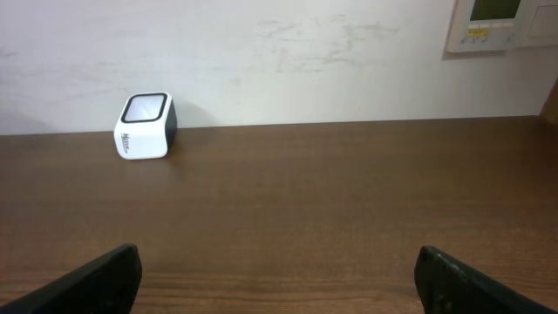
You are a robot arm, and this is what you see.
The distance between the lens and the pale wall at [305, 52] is 21.9 in.
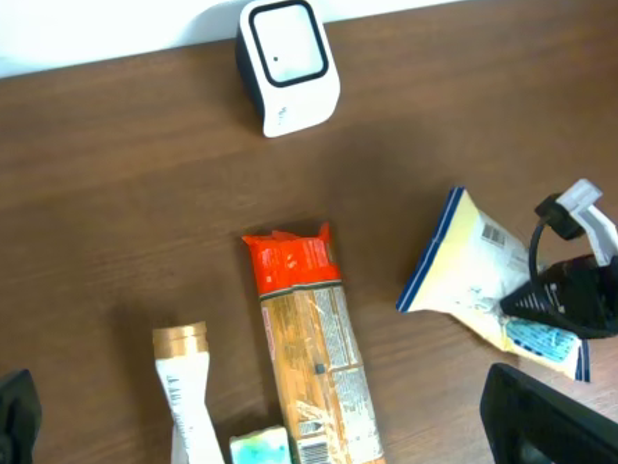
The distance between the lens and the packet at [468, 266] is 19.1 in.
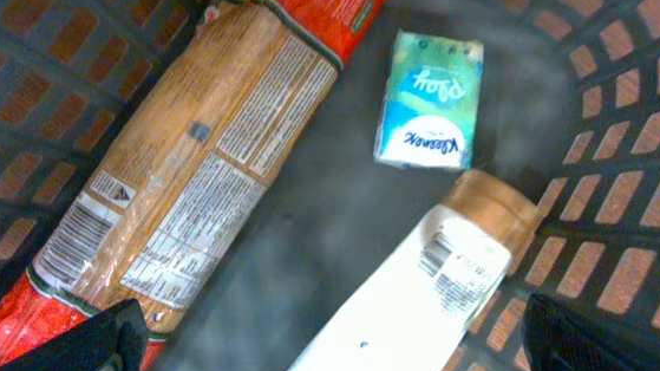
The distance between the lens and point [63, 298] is 7.6 in.
